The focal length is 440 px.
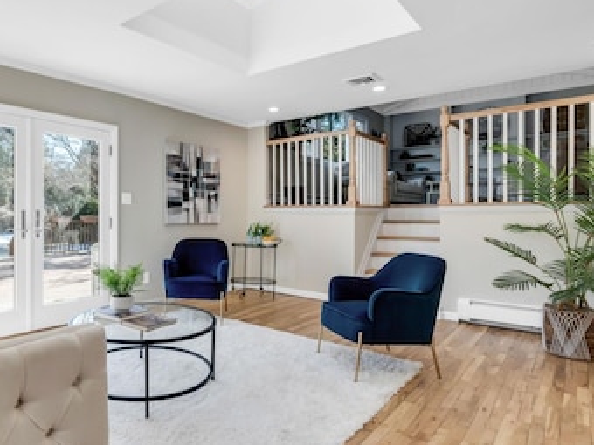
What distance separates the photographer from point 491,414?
109 inches

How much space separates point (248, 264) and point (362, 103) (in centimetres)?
256

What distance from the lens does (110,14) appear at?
2.59 metres

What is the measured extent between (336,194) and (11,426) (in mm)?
5313

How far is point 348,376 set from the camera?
3.08 metres

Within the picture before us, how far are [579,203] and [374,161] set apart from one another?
2661mm

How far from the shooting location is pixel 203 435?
6.96ft

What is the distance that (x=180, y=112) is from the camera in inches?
200

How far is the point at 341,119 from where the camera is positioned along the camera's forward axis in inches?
279

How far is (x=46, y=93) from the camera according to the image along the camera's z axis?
354 cm

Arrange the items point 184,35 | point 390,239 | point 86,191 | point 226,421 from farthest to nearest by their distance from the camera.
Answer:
1. point 390,239
2. point 86,191
3. point 184,35
4. point 226,421

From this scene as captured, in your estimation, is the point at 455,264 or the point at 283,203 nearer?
the point at 455,264

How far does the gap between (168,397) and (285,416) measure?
0.63 m

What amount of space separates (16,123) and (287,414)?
308 cm

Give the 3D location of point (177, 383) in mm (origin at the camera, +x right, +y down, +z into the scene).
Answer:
(-757, 995, 2674)

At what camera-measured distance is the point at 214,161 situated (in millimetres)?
5620

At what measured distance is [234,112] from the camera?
216 inches

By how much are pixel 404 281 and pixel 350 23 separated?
1.98 meters

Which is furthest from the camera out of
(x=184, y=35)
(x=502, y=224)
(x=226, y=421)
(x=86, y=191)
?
(x=502, y=224)

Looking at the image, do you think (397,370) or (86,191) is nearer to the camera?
(397,370)

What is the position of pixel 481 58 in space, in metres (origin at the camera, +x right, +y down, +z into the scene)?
(1.40, -1.33, 3.99)

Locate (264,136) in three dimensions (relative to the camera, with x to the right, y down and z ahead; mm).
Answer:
(-508, -1195, 6214)

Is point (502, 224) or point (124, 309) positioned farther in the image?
point (502, 224)
